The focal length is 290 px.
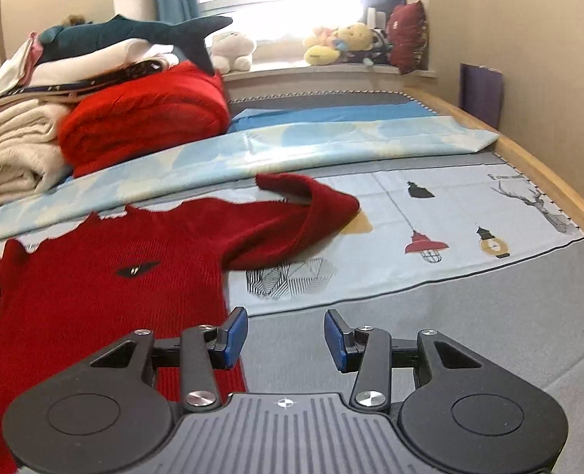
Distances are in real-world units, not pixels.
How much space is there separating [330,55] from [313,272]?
1126 mm

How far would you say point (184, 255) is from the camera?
41.7 centimetres

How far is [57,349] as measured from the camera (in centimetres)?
28.2

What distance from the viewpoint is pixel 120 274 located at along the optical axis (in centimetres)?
39.6

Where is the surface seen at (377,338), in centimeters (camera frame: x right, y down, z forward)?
(2.8, 3.3, 8.8)

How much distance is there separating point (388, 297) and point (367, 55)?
129.1cm

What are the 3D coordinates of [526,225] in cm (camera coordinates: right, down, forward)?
(45.3, -2.7, 42.2)

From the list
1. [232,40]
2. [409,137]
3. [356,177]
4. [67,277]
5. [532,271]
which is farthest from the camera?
[232,40]

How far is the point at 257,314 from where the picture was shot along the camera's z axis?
1.113 ft

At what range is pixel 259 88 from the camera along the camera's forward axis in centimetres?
116.6

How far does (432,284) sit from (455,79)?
1.295m

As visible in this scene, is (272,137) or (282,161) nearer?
(282,161)

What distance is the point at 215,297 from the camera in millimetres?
344

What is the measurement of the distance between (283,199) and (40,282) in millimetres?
504

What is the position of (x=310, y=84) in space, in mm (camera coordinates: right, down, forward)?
(84, -691, 1171)

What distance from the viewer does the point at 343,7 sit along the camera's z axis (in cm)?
151.2

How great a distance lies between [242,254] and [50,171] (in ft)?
2.708

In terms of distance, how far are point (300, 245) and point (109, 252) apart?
33.7cm

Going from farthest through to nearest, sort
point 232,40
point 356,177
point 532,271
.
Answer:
point 232,40, point 356,177, point 532,271

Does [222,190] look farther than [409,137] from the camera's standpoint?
No

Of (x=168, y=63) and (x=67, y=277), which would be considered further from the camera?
(x=168, y=63)

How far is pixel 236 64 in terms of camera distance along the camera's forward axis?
3.702ft

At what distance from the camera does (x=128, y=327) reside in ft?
1.039
